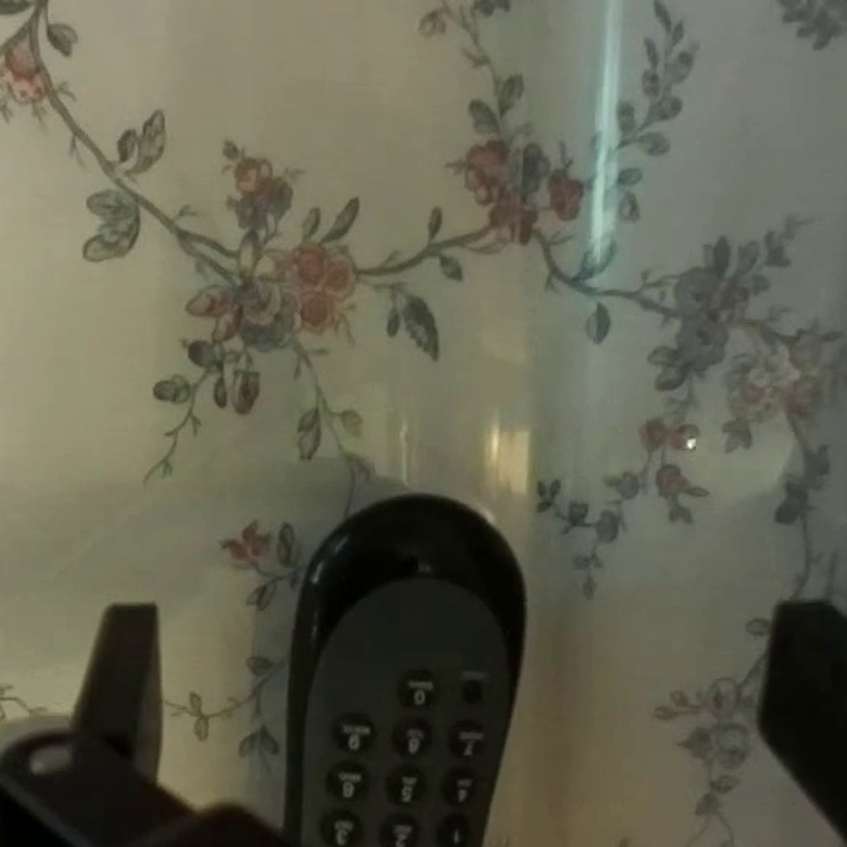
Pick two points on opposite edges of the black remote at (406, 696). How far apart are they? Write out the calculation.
Physical span ~ 4.6 cm
Opposite edges: (291, 683), (511, 709)
Span in pixels = sqrt((511 - 291)**2 + (709 - 683)**2) = 222 px
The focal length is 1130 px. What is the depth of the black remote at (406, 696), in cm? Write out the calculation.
Depth = focal length * physical span / span in pixels = 1130 * 4.6 / 222 = 23.4 cm
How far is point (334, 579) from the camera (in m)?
0.23
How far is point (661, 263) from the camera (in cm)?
26.1
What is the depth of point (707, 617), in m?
0.27
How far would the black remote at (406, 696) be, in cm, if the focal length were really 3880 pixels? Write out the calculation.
Depth = focal length * physical span / span in pixels = 3880 * 4.6 / 222 = 80.4 cm
